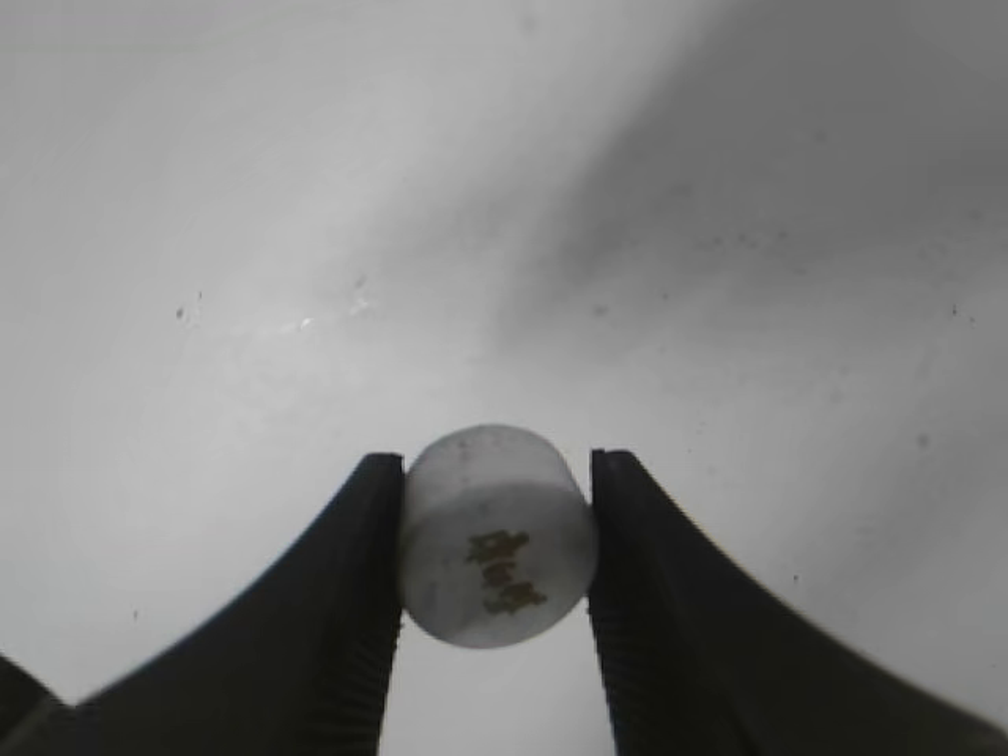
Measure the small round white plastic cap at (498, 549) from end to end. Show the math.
Actual size: about 3.1 cm
Opposite edges: (498, 426), (498, 646)
Size in pixels = 646 - 426 = 220 px
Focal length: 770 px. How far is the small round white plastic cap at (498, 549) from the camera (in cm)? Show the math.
Depth = focal length * actual size / size in pixels = 770 * 3.1 / 220 = 10.8 cm
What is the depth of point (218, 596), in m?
0.205
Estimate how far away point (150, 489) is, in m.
0.194
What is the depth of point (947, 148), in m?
0.140
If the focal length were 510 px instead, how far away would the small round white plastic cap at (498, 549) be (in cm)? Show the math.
Depth = focal length * actual size / size in pixels = 510 * 3.1 / 220 = 7.2 cm
